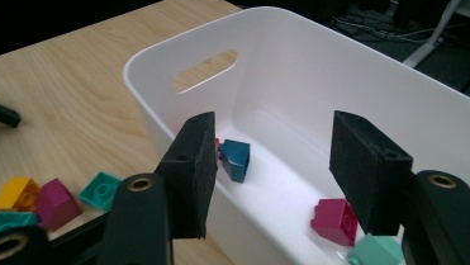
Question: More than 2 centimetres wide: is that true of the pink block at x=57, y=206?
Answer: yes

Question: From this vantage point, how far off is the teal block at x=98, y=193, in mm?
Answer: The teal block at x=98, y=193 appears at a camera distance of 273 millimetres.

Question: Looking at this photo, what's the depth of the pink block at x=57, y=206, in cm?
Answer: From where the picture was taken, the pink block at x=57, y=206 is about 25.1 centimetres away.

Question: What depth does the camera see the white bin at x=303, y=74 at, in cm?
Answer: The range from the camera to the white bin at x=303, y=74 is 30.6 centimetres.

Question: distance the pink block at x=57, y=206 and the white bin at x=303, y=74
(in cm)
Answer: Measured point to point, the pink block at x=57, y=206 and the white bin at x=303, y=74 are 27.4 centimetres apart.

